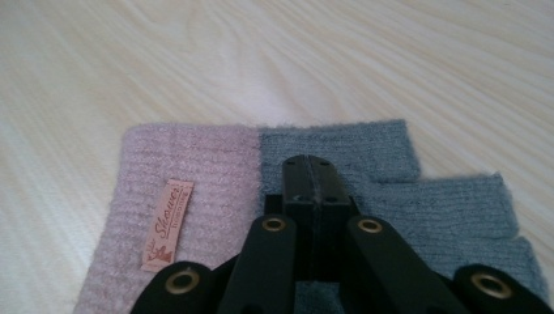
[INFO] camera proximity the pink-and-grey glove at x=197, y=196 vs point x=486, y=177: pink-and-grey glove at x=197, y=196
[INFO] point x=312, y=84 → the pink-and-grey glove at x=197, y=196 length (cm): 8
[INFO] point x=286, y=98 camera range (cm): 14
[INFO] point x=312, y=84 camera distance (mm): 141
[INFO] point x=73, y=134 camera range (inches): 5
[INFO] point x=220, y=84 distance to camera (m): 0.14
